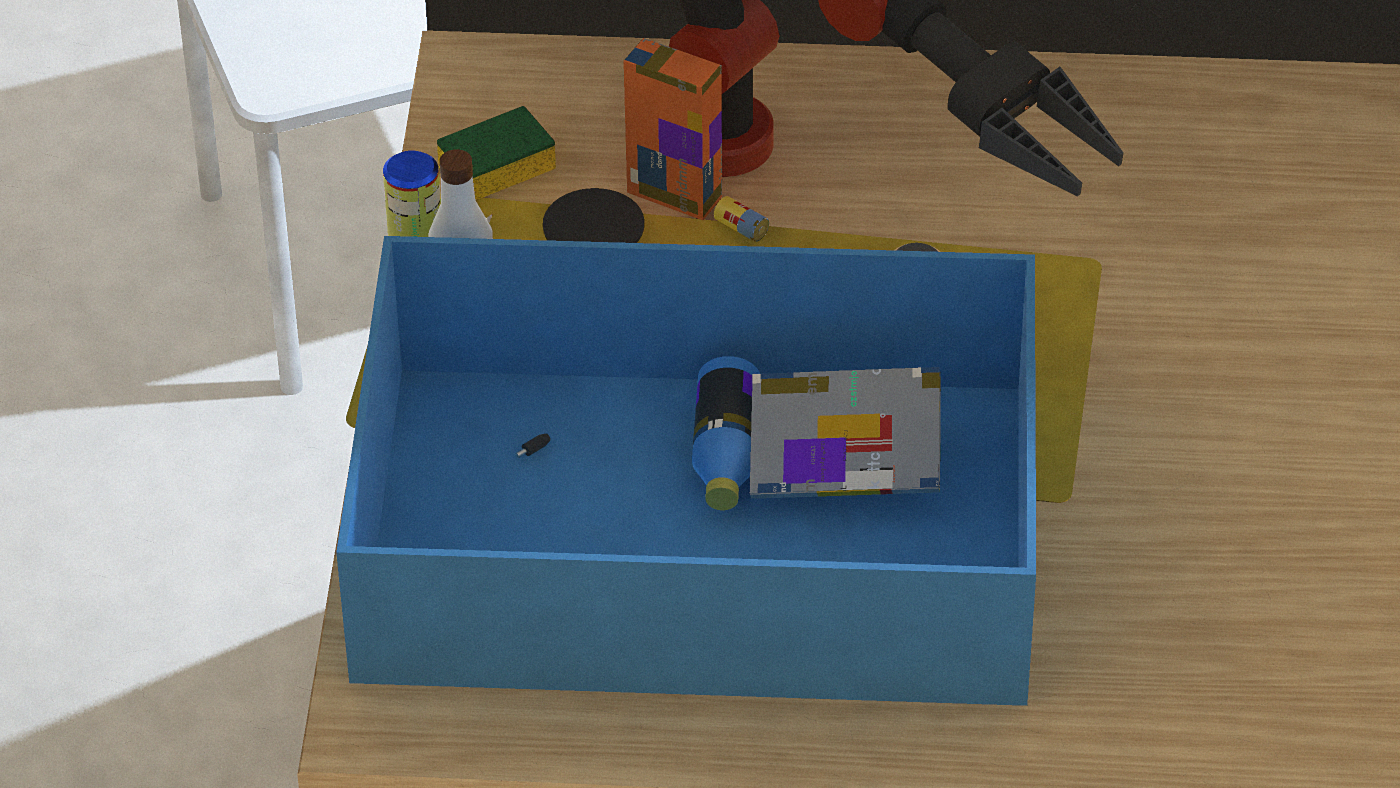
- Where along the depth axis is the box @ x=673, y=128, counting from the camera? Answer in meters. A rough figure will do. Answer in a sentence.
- Its depth is about 4.2 meters.
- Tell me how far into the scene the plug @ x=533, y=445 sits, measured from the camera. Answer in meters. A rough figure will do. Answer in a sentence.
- Its depth is about 4.0 meters.
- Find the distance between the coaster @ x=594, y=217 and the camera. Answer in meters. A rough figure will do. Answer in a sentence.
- I'd say 4.3 meters.
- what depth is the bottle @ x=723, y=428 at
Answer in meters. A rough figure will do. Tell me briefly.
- About 4.0 meters from the camera.
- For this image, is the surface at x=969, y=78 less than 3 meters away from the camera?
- no
